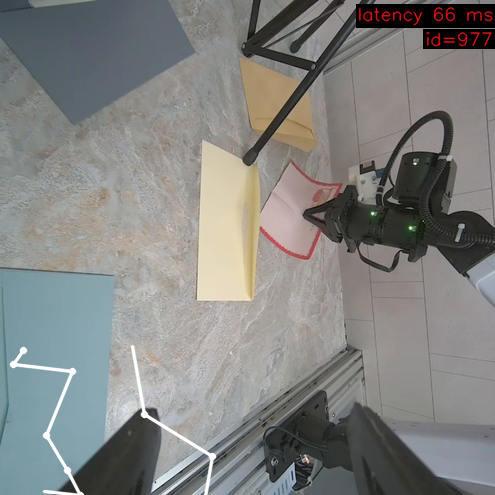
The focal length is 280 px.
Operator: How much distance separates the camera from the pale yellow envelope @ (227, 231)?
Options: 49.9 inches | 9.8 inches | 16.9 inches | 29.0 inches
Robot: 16.9 inches
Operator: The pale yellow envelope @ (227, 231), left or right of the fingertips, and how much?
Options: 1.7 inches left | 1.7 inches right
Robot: 1.7 inches left
